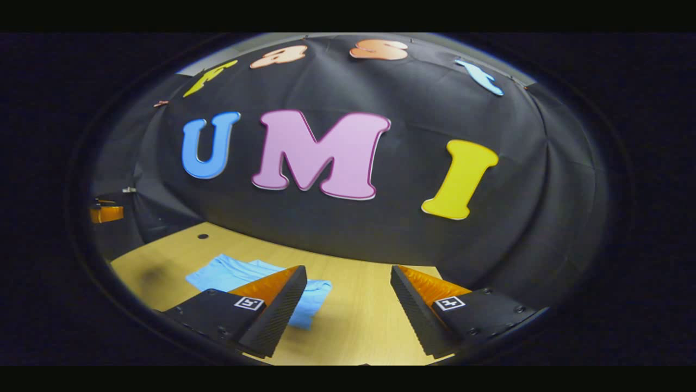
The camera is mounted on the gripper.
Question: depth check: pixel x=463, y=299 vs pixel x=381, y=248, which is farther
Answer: pixel x=381, y=248

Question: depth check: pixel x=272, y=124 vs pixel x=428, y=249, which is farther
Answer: pixel x=428, y=249

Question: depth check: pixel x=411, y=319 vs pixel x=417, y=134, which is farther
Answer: pixel x=417, y=134

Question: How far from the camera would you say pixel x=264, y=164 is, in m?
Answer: Estimated at 0.440 m.

